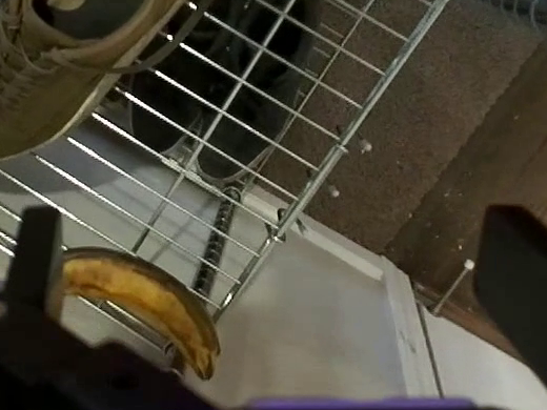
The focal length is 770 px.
Input: Check if point <9, 233> is closer to camera than point <512, 173>. Answer yes or no.
Output: yes
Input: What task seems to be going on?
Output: Picking up or placing a banana
Input: Which is farther away in this picture, point <241, 248> or the browned banana at pixel <147, 301>?
Output: point <241, 248>
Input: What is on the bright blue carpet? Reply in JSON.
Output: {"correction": "The carpet is brown, not bright blue."}
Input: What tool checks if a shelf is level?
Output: A spirit level
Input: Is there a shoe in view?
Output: Yes, a tan shoe is at the top left.
Input: Of point <352, 234> and point <78, 260>, which lies nearer to the camera?
Output: point <78, 260>
Input: Range to point <122, 201>? (Unit: inches) A rough figure will do. Spell it out.
Output: thirty-eight inches
